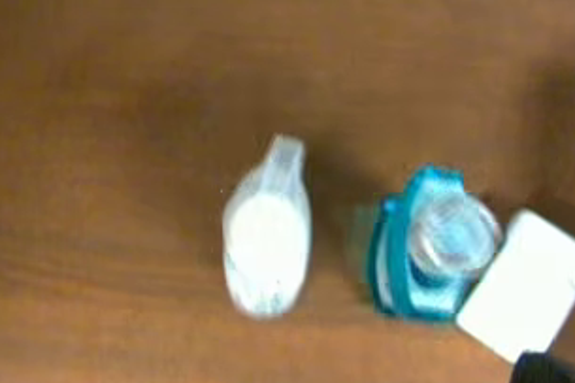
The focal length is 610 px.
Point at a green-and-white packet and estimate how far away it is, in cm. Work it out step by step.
Position in the image: (528, 283)
Opposite edges: (490, 349), (564, 232)
Apparent size = √((564 − 490)² + (349 − 232)²) = 138 px
Physical size ≈ 8.8 cm
Depth = focal length × physical size ÷ apparent size = 610 × 8.8 ÷ 138 = 38.9 cm
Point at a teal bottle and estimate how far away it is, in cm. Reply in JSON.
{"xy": [430, 242], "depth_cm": 25.6}
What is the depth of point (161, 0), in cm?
47.9
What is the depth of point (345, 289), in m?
0.420
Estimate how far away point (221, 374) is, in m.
0.417
